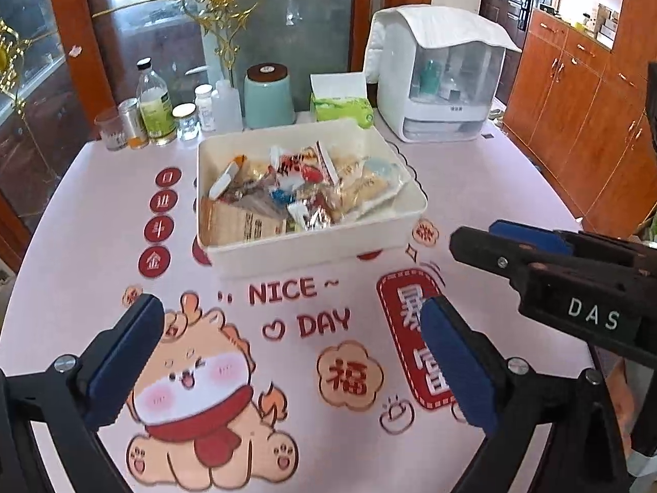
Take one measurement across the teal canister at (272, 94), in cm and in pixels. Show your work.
True size ≈ 9.9 cm
Edges: (244, 97), (291, 92)
Size in pixels = √((291 - 244)² + (97 - 92)²) = 47 px
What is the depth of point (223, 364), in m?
0.343
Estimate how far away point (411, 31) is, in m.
0.451
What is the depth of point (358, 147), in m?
0.586
